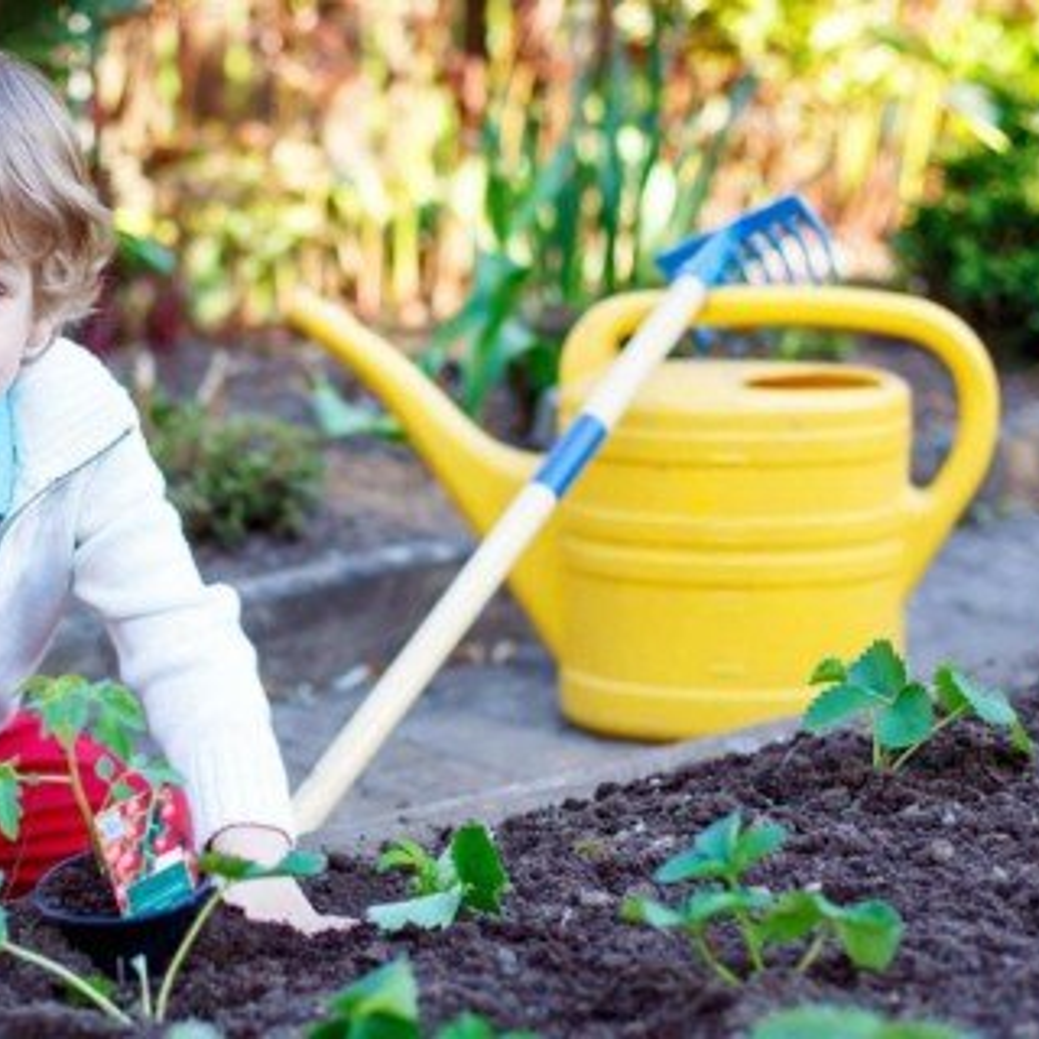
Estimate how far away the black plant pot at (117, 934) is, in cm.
203.7
